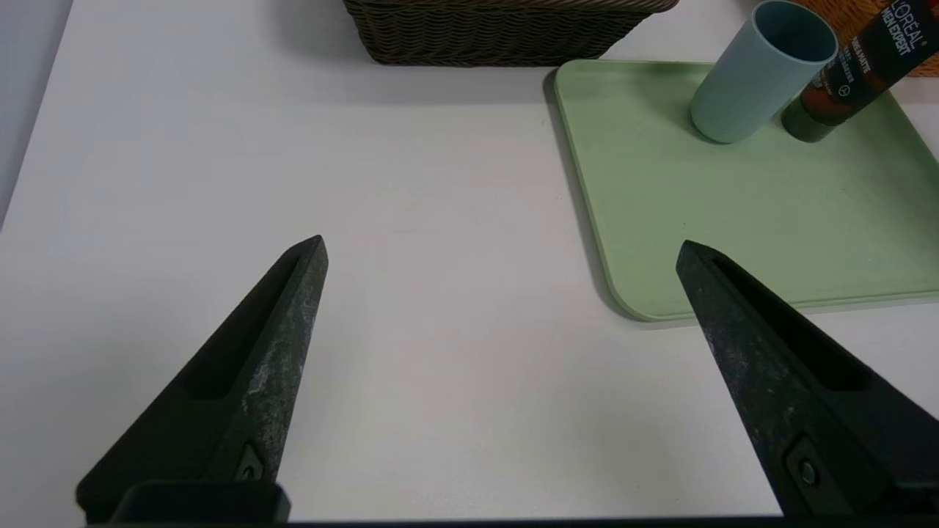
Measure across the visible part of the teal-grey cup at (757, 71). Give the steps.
Physical span ≈ 6.9 cm
Opposite edges: (730, 43), (788, 103)
Span in the image = √((788 - 730)² + (103 - 43)²) = 83 px
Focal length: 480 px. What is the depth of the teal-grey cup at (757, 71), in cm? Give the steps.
Distance = focal length · physical span / span in the image = 480 · 6.9 / 83 = 39.9 cm
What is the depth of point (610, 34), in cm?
42.5
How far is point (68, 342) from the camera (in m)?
0.30
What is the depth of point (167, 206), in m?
0.35
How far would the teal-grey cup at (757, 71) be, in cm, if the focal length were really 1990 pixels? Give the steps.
Distance = focal length · physical span / span in the image = 1990 · 6.9 / 83 = 165.4 cm
